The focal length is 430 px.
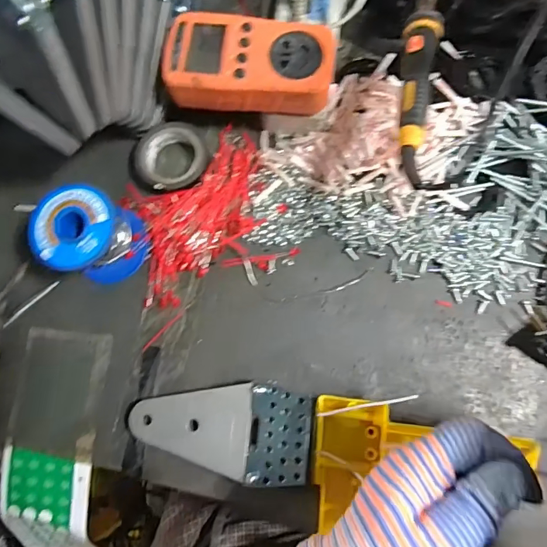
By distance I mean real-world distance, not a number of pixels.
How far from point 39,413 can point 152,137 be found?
0.244 m

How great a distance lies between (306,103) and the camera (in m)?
0.338

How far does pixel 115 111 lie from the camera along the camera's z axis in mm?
323

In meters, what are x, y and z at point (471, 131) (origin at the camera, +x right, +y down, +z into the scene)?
(0.170, -0.121, 0.371)

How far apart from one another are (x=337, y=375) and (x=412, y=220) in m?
0.142

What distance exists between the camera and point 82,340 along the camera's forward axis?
0.353 meters

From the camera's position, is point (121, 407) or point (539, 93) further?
point (539, 93)

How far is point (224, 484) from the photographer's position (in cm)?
32.3

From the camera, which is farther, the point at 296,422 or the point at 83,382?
the point at 83,382

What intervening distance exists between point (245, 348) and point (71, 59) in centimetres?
22.8

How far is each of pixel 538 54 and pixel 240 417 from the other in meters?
0.392

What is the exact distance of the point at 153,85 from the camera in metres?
0.350

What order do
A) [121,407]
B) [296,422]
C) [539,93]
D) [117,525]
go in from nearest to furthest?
[296,422], [121,407], [539,93], [117,525]

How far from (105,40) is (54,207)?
118 millimetres

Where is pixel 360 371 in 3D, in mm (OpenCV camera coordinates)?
(68, 77, 341)

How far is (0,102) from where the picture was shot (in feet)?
0.791

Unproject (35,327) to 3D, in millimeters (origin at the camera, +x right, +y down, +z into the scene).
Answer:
(-195, 45, 357)

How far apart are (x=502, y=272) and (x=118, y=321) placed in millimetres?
316

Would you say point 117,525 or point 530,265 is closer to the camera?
point 530,265

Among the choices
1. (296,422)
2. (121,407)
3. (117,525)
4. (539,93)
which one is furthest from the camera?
(117,525)

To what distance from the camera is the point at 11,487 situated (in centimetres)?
33.8

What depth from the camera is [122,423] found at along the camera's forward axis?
1.106ft

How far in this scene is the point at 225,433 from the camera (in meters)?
0.314
